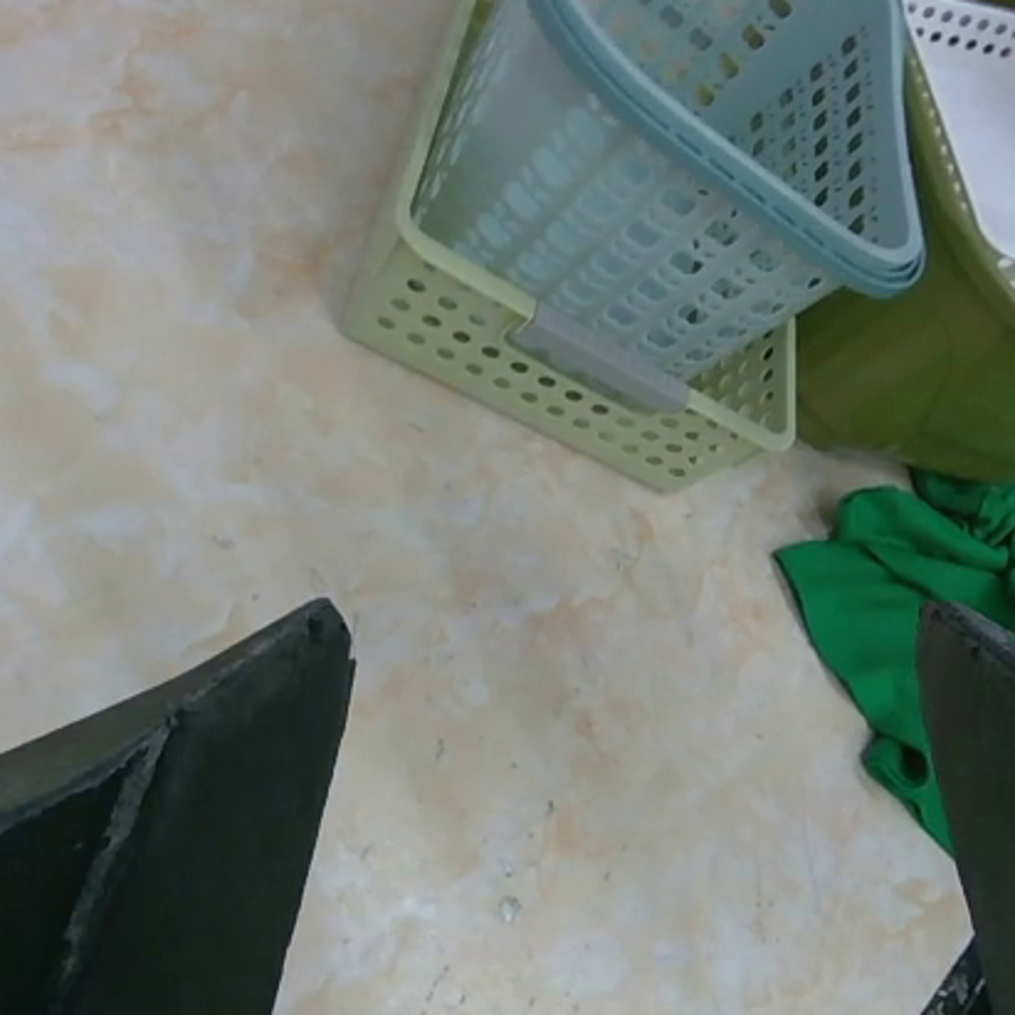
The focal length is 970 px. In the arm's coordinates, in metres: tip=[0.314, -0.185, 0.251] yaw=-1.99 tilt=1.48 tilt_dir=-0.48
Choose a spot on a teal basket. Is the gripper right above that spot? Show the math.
Teal basket: at (668, 156)
Spot straight below the gripper: (244, 892)
Error right in the image: about 0.050 m
Error up in the image: about 0.216 m
Image right, in the arm's axes = (cos(yaw), sin(yaw)) = (cos(-1.99), sin(-1.99)) = (-0.407, -0.913)
Image up, in the arm's axes = (-sin(yaw), cos(yaw)) = (0.913, -0.407)
Move = error right * image right + error up * image up = 0.050 * (-0.407, -0.913) + 0.216 * (0.913, -0.407) = (0.177, -0.134) m
Goal = tip + move = (0.314, -0.185) + (0.177, -0.134) = (0.491, -0.319) m
Length of the move = sqrt(0.177^2 + (-0.134)^2) = 0.222 m
Lined up (within 0.02 m)? 0.222 >= 0.02, so no
